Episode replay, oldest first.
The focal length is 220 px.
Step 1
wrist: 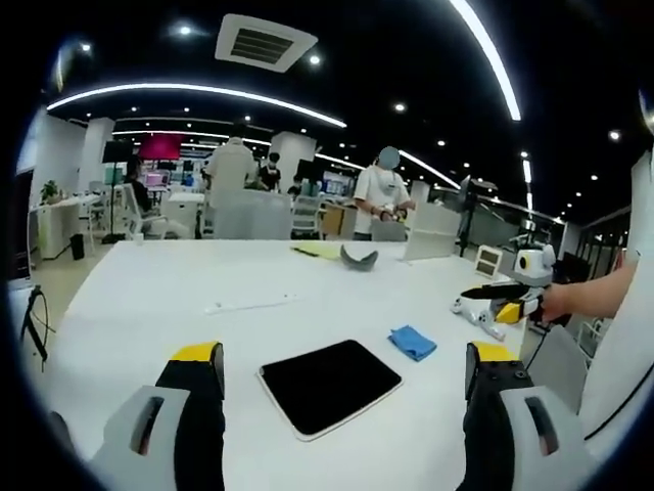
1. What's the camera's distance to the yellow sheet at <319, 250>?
approximately 44 in
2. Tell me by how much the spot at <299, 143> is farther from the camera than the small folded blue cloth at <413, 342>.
approximately 202 in
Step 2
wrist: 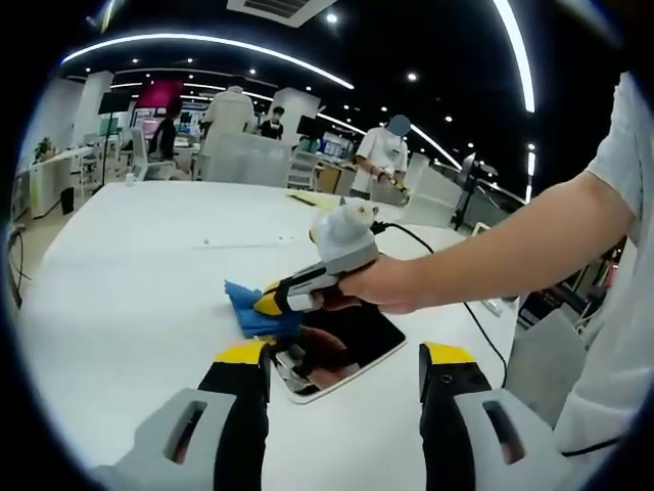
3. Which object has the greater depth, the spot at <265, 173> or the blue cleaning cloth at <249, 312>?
the spot at <265, 173>
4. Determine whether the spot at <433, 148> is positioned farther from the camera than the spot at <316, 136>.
yes
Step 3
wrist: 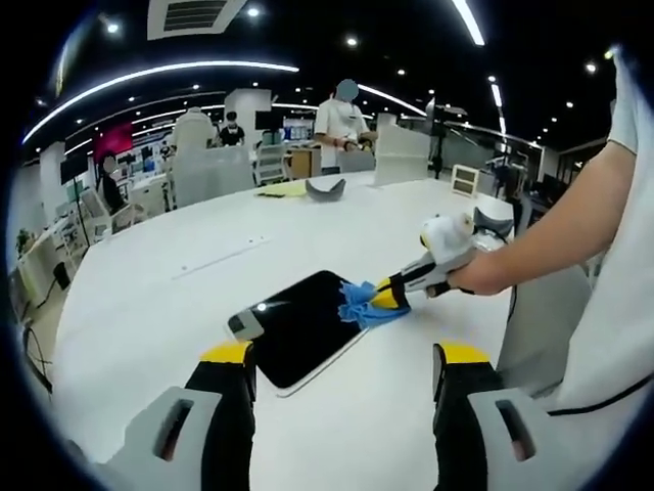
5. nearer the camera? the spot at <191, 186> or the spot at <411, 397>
the spot at <411, 397>
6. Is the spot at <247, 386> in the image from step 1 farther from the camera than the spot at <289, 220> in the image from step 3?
no
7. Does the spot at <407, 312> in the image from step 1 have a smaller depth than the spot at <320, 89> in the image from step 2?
yes
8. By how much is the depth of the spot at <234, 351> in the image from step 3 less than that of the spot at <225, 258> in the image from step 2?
12 in
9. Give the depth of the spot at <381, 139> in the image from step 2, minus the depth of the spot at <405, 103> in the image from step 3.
-131 in
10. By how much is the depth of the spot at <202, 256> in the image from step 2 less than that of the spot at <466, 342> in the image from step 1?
5 in
